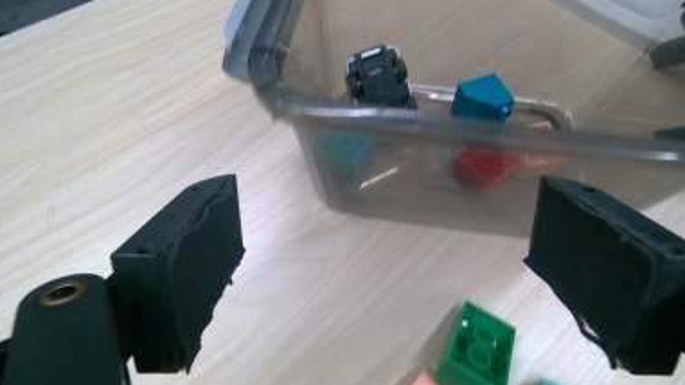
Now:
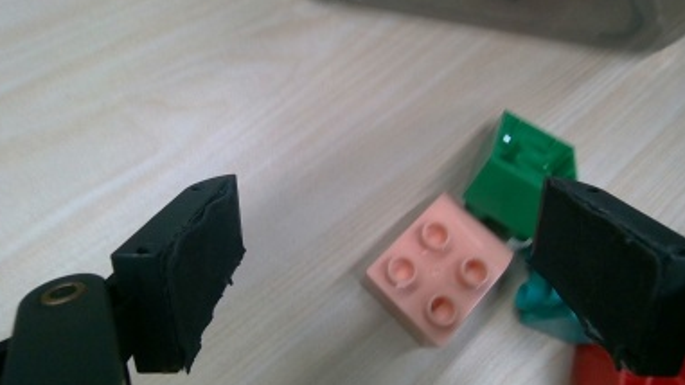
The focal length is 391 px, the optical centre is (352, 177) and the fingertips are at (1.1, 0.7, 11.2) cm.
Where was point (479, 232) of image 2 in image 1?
out of view
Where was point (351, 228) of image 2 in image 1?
out of view
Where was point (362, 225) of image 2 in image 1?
out of view
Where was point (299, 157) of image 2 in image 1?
[328, 338]
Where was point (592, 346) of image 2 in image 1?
out of view
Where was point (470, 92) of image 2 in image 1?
[445, 279]
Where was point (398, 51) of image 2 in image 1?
[394, 247]
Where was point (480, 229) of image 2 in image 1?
out of view
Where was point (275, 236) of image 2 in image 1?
out of view
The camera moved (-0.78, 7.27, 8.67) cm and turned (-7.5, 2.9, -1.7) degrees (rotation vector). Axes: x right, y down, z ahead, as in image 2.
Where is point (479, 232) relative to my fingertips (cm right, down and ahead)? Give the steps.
Match in image 1: out of view, so can't triangulate
Depth: about 12.9 cm
Right of the camera = (x - centre x) * depth / focal length = (479 - 352) * 12.9 / 391 = 4.2 cm
Down from the camera = (y - centre y) * depth / focal length = (232 - 177) * 12.9 / 391 = 1.8 cm
From the fingertips = (right, down, depth) - fingertips = (4.2, 1.8, 12.9) - (1.1, 0.7, 11.2) = (3.1, 1.1, 1.7) cm
If I closed now, would that point be between the fingertips? maybe
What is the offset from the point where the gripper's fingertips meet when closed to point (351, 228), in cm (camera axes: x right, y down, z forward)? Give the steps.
Match in image 1: out of view, so can't triangulate
Depth: about 14.6 cm
Right of the camera = (x - centre x) * depth / focal length = (351 - 352) * 14.6 / 391 = 0.0 cm
Down from the camera = (y - centre y) * depth / focal length = (228 - 177) * 14.6 / 391 = 1.9 cm
From the fingertips = (right, down, depth) - fingertips = (0.0, 1.9, 14.6) - (1.1, 0.7, 11.2) = (-1.1, 1.2, 3.4) cm
If I closed now, would that point be between the fingertips? no
